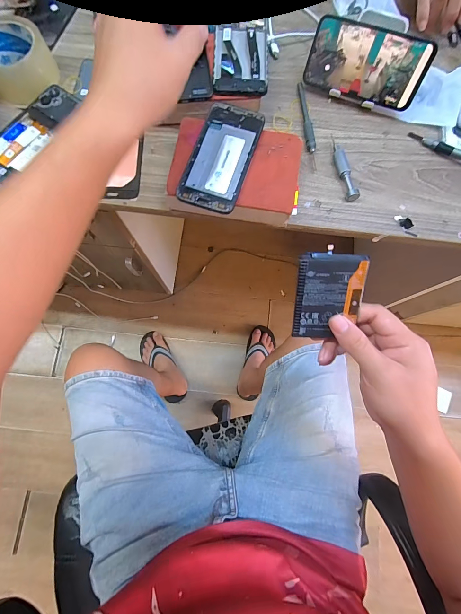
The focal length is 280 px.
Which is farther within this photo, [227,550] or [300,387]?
[300,387]

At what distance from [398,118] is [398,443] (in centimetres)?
44.9

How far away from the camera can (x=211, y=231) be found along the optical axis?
1.148 m

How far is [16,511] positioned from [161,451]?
0.881 meters

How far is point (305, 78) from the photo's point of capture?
0.424 m

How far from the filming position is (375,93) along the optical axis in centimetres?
40.7

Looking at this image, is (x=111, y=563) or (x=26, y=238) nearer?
(x=26, y=238)

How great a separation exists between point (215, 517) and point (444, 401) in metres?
1.006

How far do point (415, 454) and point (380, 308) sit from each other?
145mm

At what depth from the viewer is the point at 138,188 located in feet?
1.300

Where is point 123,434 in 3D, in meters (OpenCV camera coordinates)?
(-0.176, 0.210, 0.470)

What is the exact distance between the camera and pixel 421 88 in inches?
16.97

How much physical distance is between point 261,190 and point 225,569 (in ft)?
1.389

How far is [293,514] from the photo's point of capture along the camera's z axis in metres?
0.424

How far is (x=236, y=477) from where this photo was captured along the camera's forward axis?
452mm

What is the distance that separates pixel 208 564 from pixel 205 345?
79.1cm

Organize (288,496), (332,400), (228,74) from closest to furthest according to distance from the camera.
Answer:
(228,74)
(288,496)
(332,400)

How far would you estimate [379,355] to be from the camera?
263mm

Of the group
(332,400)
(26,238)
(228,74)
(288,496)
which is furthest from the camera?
(332,400)

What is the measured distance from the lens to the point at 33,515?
0.945 metres

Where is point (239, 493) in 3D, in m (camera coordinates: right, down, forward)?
(0.014, 0.288, 0.440)

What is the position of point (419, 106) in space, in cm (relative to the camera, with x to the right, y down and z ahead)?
(28.4, -30.2, 42.8)

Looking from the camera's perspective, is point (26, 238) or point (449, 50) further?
point (449, 50)
